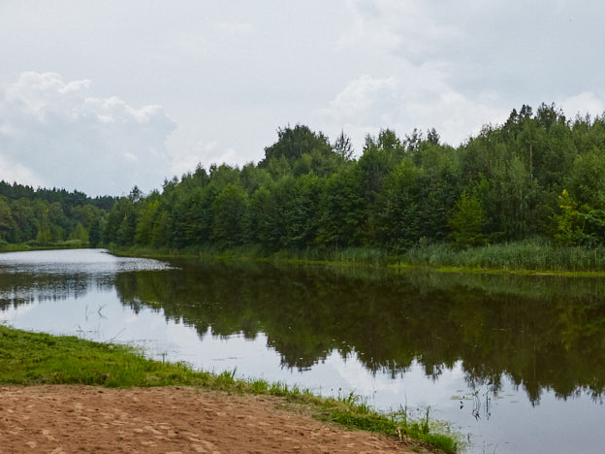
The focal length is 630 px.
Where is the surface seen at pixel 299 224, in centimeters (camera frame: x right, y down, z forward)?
(-15, -26, 6687)

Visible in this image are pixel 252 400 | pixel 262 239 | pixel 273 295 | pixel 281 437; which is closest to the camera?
pixel 281 437

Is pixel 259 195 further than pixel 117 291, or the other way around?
pixel 259 195

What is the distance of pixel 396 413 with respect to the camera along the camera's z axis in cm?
974

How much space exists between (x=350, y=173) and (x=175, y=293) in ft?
112

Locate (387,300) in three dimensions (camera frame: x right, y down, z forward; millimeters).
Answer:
(3662, 3120, 26508)

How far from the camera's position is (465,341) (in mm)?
16019

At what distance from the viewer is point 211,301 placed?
28098 millimetres

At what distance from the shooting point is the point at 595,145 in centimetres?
4676

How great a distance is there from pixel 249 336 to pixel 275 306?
24.1 ft

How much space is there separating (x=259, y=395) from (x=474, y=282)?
24700mm

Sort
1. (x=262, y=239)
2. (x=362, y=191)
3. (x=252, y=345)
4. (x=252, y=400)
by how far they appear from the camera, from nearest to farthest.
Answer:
(x=252, y=400)
(x=252, y=345)
(x=362, y=191)
(x=262, y=239)

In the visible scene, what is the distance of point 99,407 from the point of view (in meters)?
9.27

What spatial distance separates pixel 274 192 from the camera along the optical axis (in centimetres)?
7357

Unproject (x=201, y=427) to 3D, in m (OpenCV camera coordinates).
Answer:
(-1.25, 2.55, 8.30)

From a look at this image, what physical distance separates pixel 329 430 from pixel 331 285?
2671cm

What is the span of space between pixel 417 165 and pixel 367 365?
2151 inches

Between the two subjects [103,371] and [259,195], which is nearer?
[103,371]

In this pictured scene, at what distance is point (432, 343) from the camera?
16.0 metres

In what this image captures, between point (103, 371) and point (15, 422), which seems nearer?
point (15, 422)

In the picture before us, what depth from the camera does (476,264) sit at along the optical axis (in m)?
41.8

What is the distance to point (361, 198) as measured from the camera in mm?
60555

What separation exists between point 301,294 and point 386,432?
2198 cm
